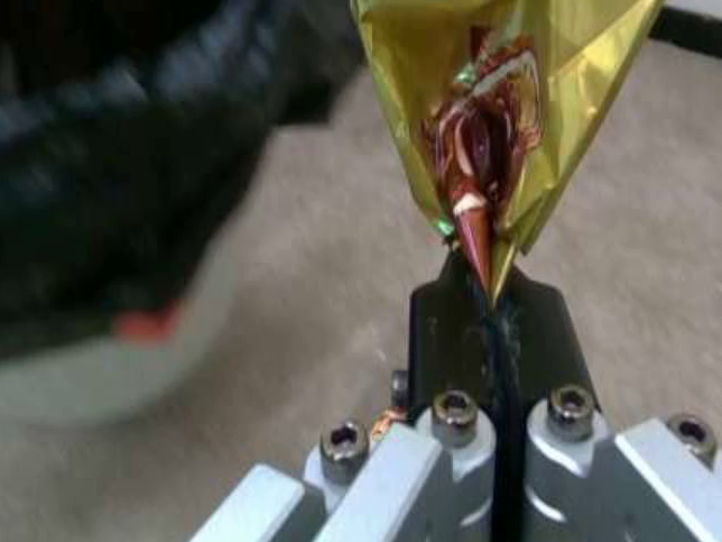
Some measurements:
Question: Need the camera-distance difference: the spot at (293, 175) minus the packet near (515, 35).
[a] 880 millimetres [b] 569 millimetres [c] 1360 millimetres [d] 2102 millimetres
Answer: [b] 569 millimetres

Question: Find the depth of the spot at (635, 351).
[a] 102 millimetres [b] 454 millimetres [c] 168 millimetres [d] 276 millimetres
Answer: [b] 454 millimetres

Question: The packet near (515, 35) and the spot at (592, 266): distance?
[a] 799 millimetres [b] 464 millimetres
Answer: [b] 464 millimetres

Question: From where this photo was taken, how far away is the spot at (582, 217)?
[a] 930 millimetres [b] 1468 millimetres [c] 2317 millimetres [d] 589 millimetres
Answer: [d] 589 millimetres

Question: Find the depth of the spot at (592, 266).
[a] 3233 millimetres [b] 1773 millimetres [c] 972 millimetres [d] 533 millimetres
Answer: [d] 533 millimetres

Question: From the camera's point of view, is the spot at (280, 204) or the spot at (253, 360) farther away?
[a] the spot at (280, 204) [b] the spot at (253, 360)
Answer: [a] the spot at (280, 204)

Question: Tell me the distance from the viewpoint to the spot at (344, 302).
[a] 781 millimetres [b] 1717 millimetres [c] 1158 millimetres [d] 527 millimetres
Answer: [d] 527 millimetres

